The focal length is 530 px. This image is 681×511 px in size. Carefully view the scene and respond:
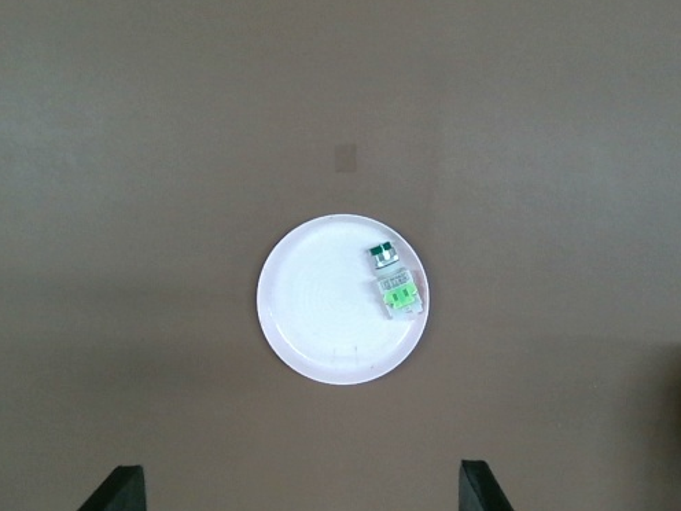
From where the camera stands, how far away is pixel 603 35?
0.566 meters

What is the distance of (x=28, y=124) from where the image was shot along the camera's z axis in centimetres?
57.2

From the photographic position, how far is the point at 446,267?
583 millimetres

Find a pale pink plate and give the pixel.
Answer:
[323,308]

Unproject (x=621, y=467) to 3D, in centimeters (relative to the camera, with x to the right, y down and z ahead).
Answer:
(32.2, 24.3, 59.8)

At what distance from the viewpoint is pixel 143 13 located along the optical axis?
565mm

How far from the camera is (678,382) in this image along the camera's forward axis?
0.591 m

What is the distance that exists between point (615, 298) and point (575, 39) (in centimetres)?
28.3

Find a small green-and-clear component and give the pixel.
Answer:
(393,279)

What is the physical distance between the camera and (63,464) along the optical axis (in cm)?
59.8

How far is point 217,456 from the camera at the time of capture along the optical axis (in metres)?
0.597

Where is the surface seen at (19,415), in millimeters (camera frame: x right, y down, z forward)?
(-365, 182, 594)

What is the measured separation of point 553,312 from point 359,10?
38.7cm

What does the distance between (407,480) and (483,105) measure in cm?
42.5

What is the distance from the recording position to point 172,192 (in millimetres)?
578

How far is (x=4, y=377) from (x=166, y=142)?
1.060 feet
